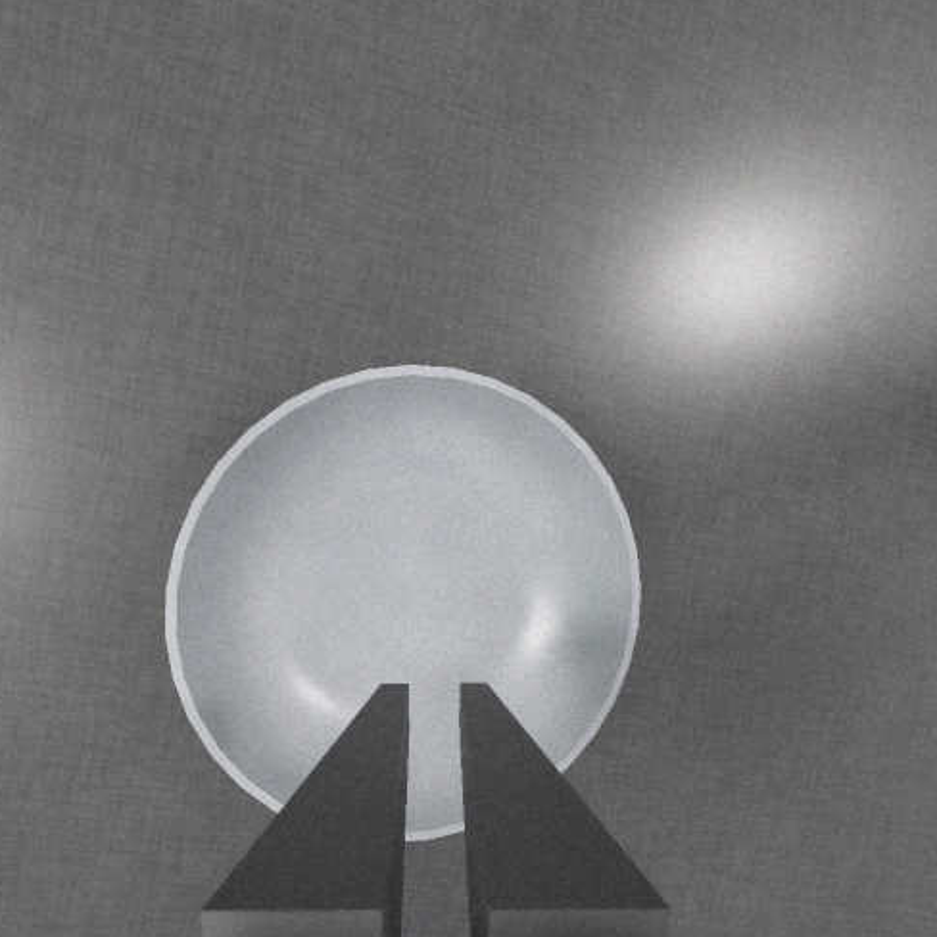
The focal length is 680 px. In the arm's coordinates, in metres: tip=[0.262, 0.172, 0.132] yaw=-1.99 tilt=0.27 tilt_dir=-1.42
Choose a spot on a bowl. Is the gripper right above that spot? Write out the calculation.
Bowl: at (400, 580)
Where the gripper would land: (376, 611)
Offset right in the image: about 0.008 m
Offset up in the image: about 0.011 m
Image right, in the arm's axes = (cos(yaw), sin(yaw)) = (cos(-1.99), sin(-1.99)) = (-0.407, -0.913)
Image up, in the arm's axes = (-sin(yaw), cos(yaw)) = (0.913, -0.407)
Move = offset right * image right + offset up * image up = 0.008 * (-0.407, -0.913) + 0.011 * (0.913, -0.407) = (0.007, -0.012) m
Goal = tip + move = (0.262, 0.172) + (0.007, -0.012) = (0.269, 0.160) m
Length of the move = sqrt(0.007^2 + (-0.012)^2) = 0.014 m
Lined up (within 0.02 m)? 0.014 < 0.02, so yes
